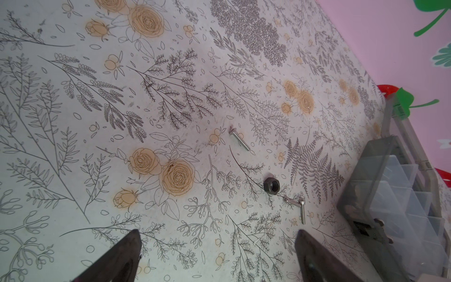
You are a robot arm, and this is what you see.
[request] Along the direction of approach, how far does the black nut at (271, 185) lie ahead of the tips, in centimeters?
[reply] 12.3 centimeters ahead.
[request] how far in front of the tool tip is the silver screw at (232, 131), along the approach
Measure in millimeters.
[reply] Something like 138 millimeters.
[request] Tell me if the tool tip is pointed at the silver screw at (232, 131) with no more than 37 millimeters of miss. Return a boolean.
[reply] True
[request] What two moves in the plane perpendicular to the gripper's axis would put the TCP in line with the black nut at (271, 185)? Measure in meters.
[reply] It's 0.076 meters right and 0.068 meters down.
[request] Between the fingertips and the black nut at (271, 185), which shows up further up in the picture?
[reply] In the picture, the black nut at (271, 185) appears further up.
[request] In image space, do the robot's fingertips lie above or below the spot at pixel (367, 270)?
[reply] In the photo, the robot's fingertips are above the spot at pixel (367, 270).
